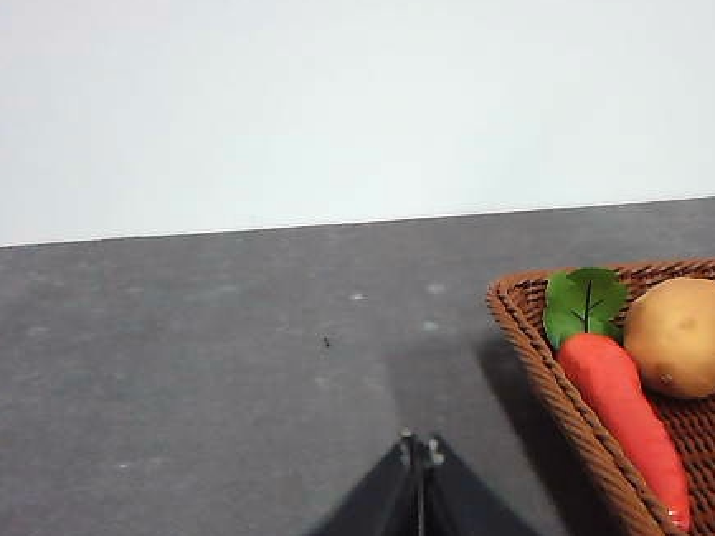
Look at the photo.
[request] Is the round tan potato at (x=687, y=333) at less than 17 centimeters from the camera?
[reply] nope
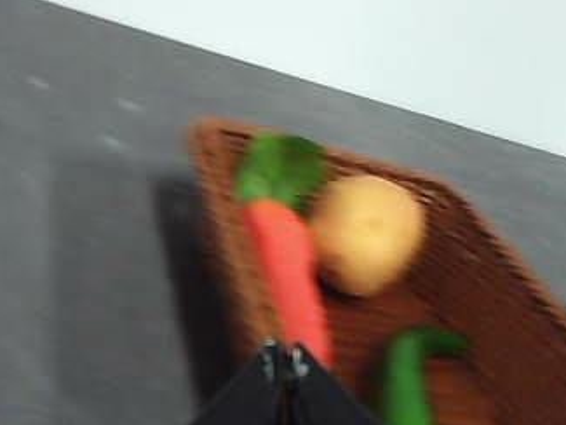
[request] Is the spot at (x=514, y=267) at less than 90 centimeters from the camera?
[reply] yep
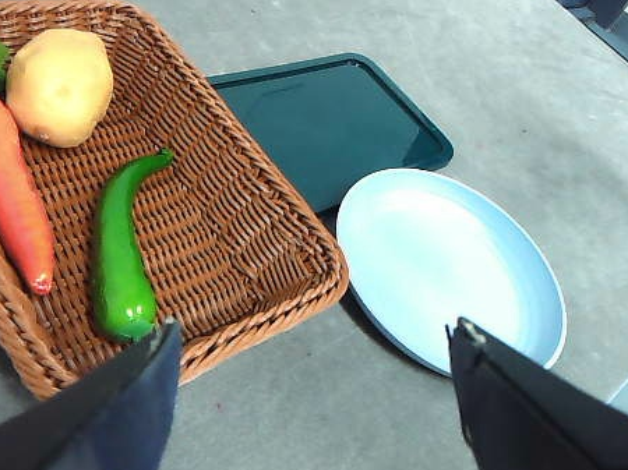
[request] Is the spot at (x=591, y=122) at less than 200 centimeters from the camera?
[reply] yep
